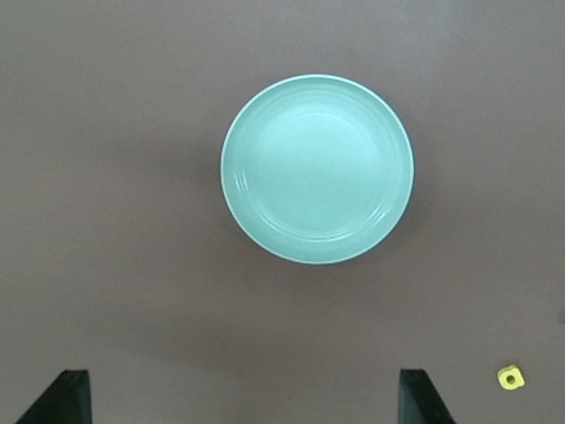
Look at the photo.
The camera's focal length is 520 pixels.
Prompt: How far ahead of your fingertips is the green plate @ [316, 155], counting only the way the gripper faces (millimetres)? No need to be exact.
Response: 392 millimetres in the pointing direction.

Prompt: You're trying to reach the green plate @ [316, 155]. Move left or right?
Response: right

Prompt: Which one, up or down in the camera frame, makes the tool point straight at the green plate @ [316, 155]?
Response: That's a move up.

